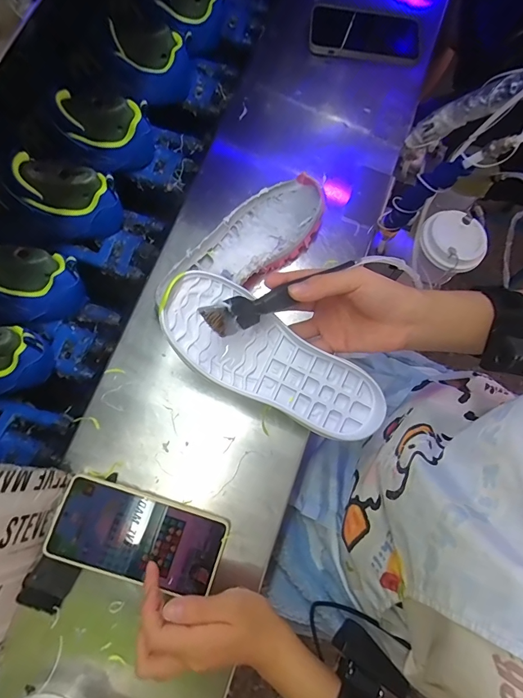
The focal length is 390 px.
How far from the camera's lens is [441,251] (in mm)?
519

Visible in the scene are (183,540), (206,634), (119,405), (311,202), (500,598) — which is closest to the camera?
(500,598)

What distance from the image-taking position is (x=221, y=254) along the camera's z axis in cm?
47.5

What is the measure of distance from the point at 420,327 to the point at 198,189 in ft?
1.092

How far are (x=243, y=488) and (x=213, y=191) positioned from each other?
36.5 cm

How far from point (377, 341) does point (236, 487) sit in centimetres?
21.6

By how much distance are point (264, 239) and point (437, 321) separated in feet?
0.768

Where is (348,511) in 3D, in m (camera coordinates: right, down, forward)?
(0.096, 0.179, 0.435)

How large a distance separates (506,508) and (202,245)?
381 mm

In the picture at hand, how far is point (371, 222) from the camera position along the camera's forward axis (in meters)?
0.512

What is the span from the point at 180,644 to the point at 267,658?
7.8 centimetres

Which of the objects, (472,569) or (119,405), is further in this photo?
(119,405)

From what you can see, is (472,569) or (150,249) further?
(150,249)

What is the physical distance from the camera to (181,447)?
17.04 inches

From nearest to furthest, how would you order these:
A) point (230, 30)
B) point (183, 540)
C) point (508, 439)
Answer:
point (508, 439) → point (183, 540) → point (230, 30)

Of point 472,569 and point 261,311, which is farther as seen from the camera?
point 261,311

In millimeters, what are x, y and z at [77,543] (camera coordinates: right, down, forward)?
(-180, 190, 387)

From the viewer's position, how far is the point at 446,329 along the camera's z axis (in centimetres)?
34.5

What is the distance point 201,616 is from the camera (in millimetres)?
328

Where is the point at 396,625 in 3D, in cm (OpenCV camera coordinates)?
(13.8, 28.2, 40.4)

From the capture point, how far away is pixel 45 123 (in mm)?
459

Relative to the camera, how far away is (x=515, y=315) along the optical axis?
1.147ft

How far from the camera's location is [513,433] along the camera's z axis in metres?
0.272
